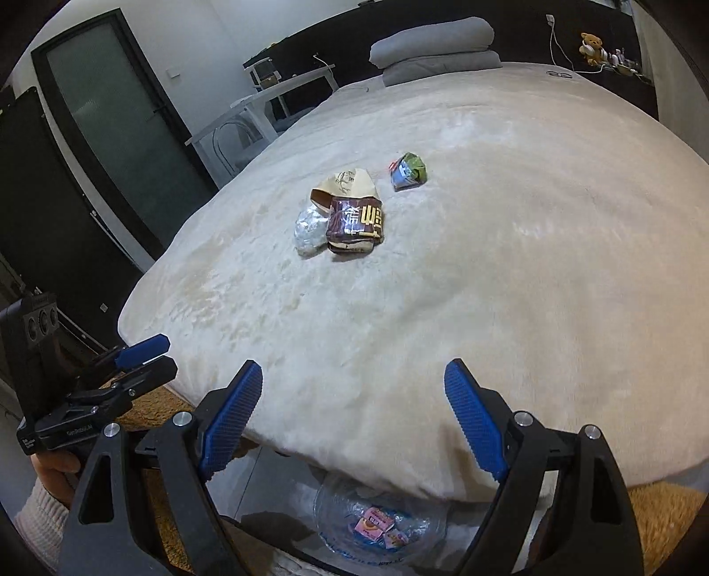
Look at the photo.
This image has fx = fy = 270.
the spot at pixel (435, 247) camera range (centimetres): 24.5
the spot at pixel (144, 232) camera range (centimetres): 114.2
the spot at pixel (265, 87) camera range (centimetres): 114.3
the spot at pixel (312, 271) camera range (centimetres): 30.2
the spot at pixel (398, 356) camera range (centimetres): 20.8
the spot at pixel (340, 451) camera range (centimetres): 18.5
